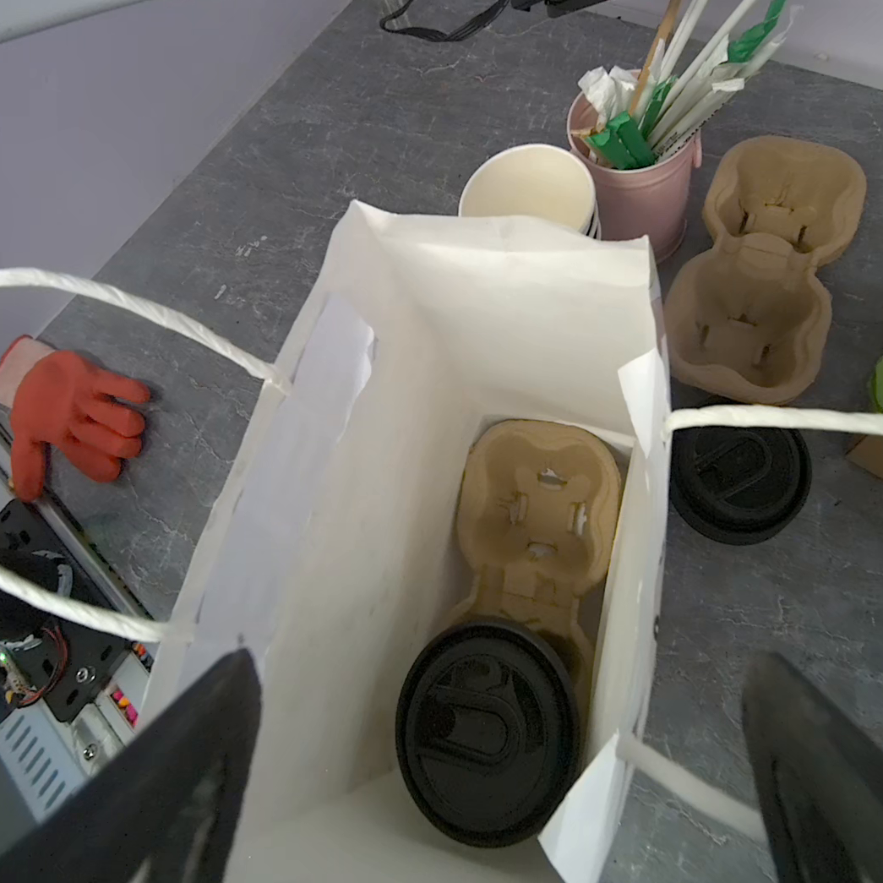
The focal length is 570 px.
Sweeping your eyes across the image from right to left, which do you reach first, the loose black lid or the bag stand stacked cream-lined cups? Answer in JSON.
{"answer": "the loose black lid"}
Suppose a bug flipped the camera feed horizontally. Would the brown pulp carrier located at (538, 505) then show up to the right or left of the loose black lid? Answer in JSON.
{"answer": "right"}
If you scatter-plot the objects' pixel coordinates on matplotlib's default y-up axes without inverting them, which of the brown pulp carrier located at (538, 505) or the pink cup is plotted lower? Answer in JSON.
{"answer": "the pink cup"}
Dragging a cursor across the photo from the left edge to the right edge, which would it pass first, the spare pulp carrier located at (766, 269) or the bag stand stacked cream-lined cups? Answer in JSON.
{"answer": "the bag stand stacked cream-lined cups"}
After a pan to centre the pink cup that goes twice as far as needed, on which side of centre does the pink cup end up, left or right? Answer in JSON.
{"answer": "left"}
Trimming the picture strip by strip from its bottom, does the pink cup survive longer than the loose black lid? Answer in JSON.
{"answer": "yes"}
